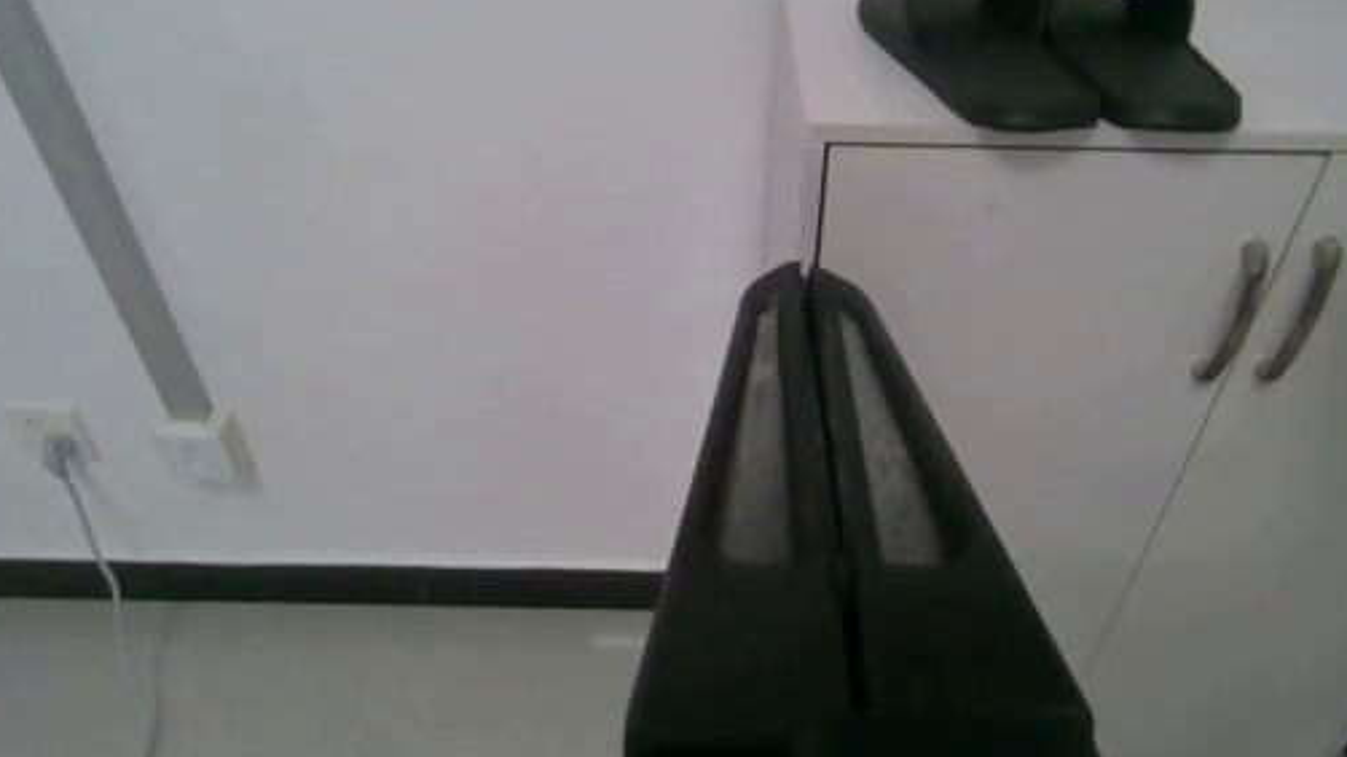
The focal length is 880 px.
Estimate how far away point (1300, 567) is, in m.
0.520
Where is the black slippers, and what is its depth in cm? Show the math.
Pixel: (1053, 36)
Endpoints: (870, 34), (1187, 34)
Size in pixels = 1187 - 870 = 317 px
Physical size ≈ 14.5 cm
Distance from the camera = focal length * physical size / size in pixels = 880 * 14.5 / 317 = 40.3 cm
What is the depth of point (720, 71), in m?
0.570
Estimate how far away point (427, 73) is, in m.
0.569
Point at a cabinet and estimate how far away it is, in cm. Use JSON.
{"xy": [1031, 350], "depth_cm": 41.0}
